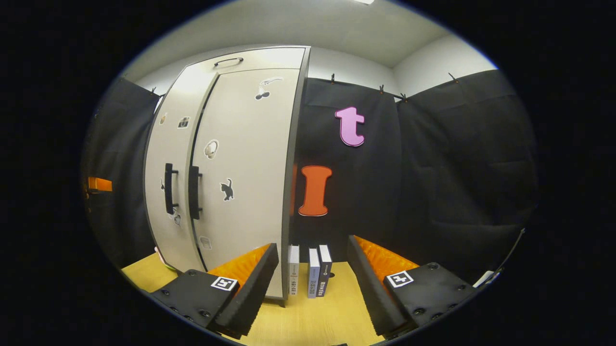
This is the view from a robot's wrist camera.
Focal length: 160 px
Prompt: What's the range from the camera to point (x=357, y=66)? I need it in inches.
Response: 44.2

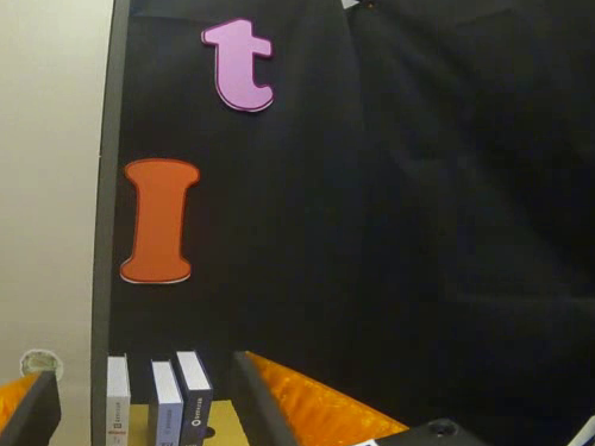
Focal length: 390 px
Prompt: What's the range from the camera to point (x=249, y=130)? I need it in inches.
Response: 38.0

